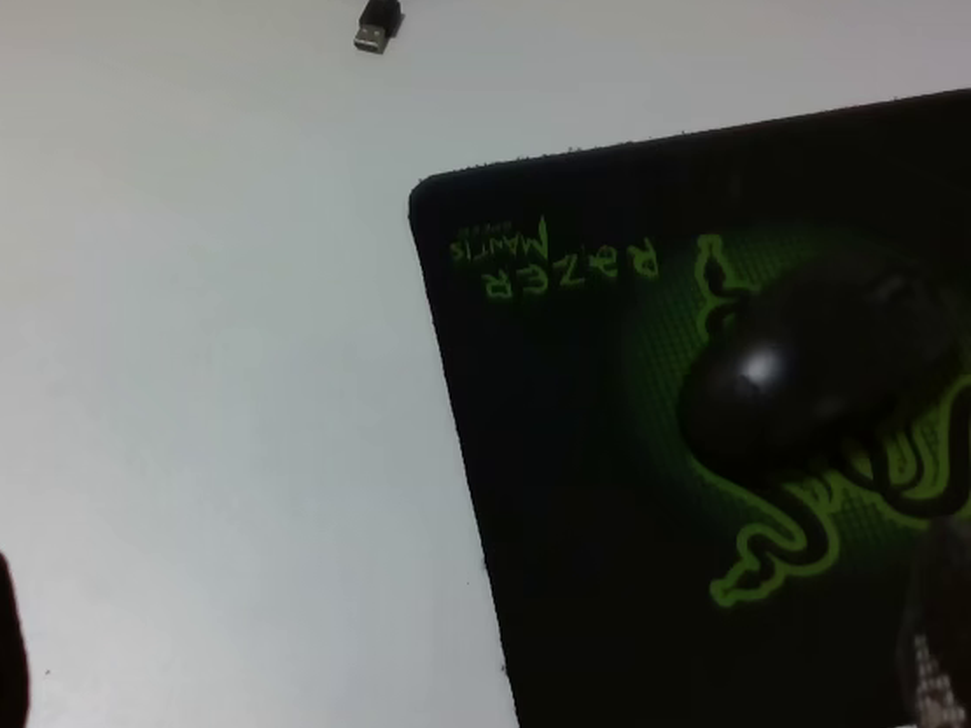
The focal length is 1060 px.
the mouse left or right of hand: right
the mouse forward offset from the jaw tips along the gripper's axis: 9 in
